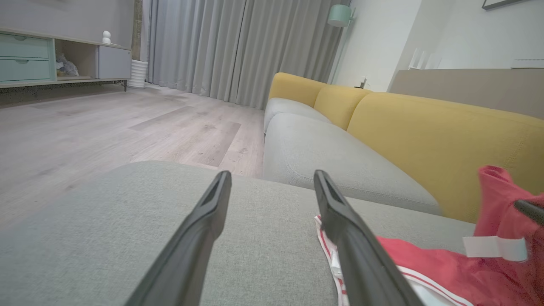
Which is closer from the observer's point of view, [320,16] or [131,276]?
[131,276]

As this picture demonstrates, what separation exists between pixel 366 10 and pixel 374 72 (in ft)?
3.81

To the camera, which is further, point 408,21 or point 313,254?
point 408,21

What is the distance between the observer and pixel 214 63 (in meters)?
3.36

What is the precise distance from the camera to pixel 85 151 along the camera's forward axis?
1044 millimetres

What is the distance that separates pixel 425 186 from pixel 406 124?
0.35 metres

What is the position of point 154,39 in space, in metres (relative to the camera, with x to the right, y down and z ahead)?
(-1.831, -1.922, 3.177)

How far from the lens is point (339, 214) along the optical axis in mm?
77

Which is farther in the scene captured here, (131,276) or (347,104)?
(347,104)

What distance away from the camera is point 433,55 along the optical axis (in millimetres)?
1562

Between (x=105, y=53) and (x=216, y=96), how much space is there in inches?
68.60

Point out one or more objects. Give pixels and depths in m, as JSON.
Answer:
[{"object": "garment", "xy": [429, 264], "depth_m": 0.256}, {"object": "TV cabinet", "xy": [51, 59], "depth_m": 1.445}]

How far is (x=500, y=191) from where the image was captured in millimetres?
238

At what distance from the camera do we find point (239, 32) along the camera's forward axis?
126.54 inches

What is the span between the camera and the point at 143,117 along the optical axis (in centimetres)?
174.8

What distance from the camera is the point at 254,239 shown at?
263mm

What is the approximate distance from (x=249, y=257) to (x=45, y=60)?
85.81 inches

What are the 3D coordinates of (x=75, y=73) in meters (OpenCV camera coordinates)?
(-1.839, -0.832, 1.858)
